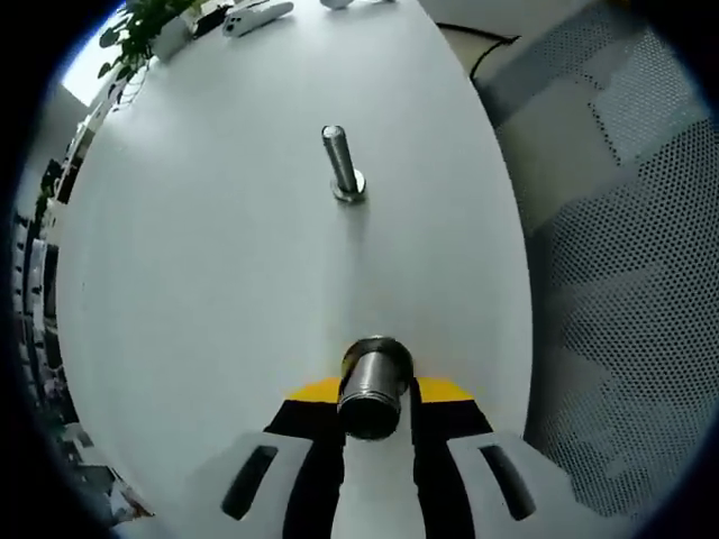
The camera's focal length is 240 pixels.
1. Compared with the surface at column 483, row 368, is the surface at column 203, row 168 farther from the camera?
Yes
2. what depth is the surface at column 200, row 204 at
153 mm
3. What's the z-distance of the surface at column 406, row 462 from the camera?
125 mm
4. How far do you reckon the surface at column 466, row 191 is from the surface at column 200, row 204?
206 mm
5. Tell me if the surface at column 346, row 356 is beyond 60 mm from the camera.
Yes
